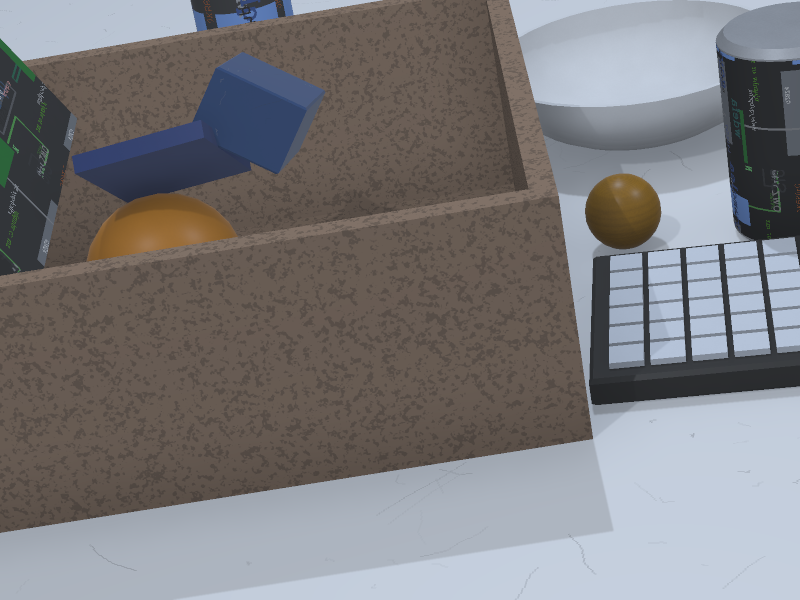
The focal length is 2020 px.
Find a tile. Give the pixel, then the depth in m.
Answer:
(159,162), 0.981 m

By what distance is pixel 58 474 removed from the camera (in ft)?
2.96

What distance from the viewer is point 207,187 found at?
45.46 inches

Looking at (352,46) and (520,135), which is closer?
(520,135)

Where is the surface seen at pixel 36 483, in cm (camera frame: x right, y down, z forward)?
(-16.2, 8.2, 90.3)

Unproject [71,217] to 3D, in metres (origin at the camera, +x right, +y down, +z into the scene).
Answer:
(-0.188, -0.047, 1.160)

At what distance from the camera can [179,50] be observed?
3.667 feet

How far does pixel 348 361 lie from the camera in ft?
2.89

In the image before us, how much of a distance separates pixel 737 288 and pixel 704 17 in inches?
12.97

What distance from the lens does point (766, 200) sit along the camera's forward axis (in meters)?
1.02

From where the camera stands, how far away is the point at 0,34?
158.9 cm

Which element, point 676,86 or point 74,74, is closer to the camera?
point 74,74

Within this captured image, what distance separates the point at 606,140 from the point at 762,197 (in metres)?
0.14

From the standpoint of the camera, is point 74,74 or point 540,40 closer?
point 74,74

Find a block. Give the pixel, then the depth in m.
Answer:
(259,111), 0.971 m

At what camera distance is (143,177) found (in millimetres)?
999

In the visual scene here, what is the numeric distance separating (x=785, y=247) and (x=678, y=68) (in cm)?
28.0

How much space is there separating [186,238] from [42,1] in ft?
2.34

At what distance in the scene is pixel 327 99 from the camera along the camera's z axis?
113.3 centimetres
